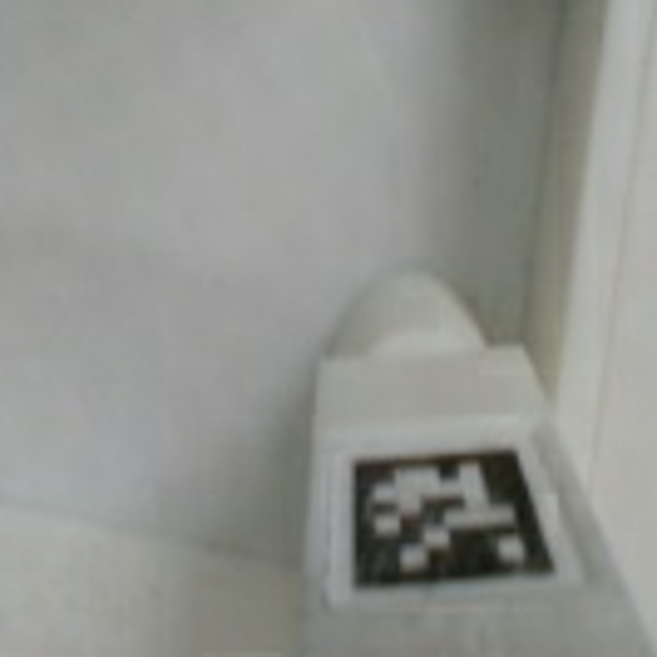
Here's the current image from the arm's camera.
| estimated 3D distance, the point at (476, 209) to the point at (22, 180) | 0.080 m. |
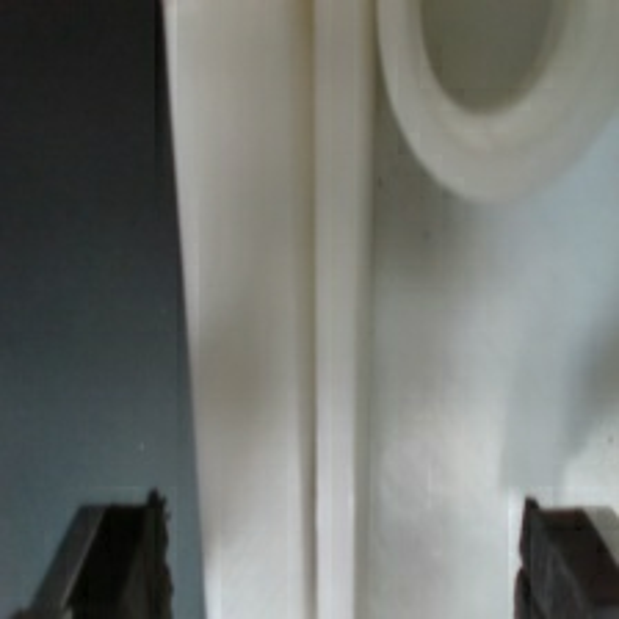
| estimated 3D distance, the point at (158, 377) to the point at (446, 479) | 0.073 m. |
